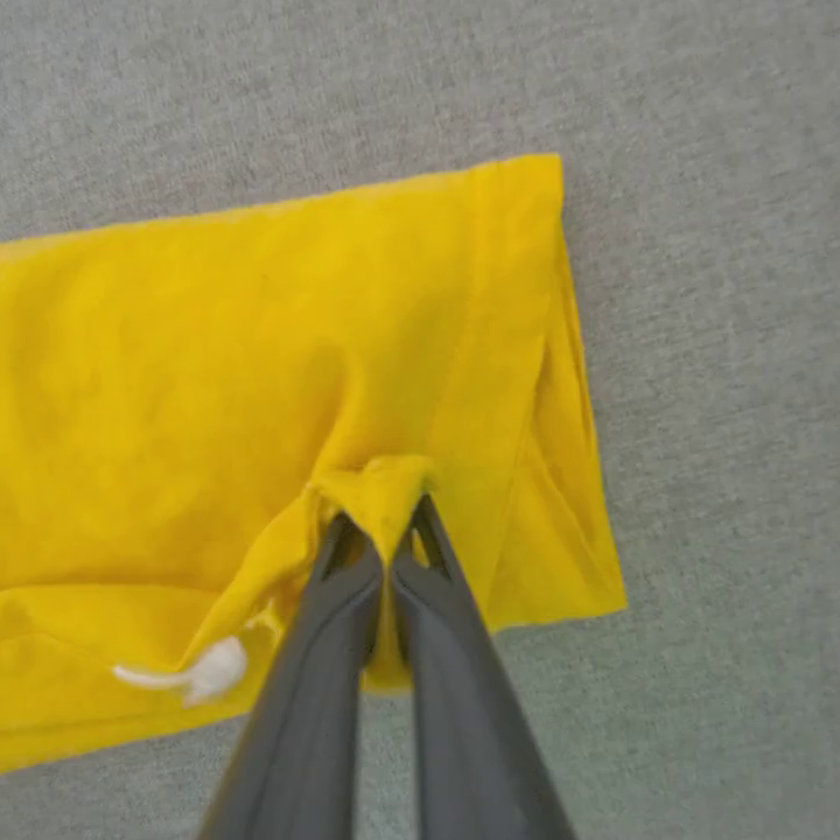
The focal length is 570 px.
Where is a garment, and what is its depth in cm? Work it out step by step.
Pixel: (9, 450)
Edges: (42, 238), (157, 734)
Apparent span = √((157 − 42)² + (734 − 238)²) = 509 px
Real span ≈ 10.4 cm
Distance from the camera = focal length × real span / apparent span = 570 × 10.4 / 509 = 11.6 cm
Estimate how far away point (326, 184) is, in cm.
12.3
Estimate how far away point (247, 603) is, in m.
0.10
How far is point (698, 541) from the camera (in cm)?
11.0
